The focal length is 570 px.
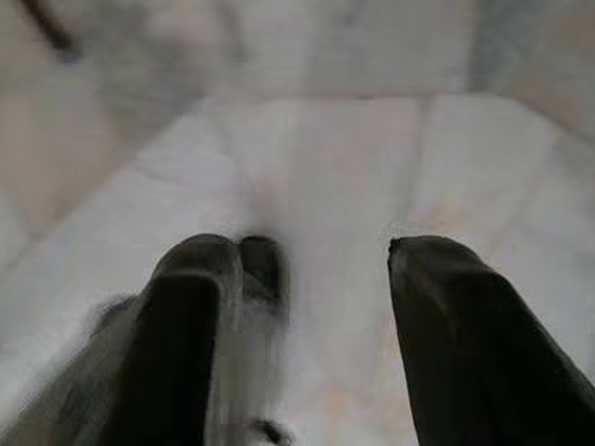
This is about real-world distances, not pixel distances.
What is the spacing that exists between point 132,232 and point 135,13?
0.773 feet

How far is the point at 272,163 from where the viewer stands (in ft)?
2.02

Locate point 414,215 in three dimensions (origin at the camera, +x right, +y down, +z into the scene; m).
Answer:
(0.129, -0.009, 0.629)

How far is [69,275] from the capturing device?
611 millimetres

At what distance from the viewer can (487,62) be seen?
623 millimetres

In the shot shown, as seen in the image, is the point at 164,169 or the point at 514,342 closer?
the point at 514,342

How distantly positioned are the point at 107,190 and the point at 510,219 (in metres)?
0.45

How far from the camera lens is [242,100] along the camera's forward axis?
23.96 inches

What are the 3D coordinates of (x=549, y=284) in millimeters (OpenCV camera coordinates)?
(286, 70, 647)

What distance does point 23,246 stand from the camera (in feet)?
1.99

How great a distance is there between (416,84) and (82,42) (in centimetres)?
36.4

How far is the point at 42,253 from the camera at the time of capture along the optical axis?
607 millimetres

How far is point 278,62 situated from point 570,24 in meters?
0.33

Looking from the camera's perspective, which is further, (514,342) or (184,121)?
(184,121)

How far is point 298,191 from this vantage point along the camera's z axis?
2.032ft

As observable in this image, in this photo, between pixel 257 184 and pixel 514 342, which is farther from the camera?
pixel 257 184

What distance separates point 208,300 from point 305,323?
56.5 centimetres

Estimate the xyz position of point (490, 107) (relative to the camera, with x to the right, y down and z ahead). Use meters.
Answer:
(0.213, -0.129, 0.627)

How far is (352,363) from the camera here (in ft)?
2.08

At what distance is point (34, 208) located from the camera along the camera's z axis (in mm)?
603

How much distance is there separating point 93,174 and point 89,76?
4.15 inches
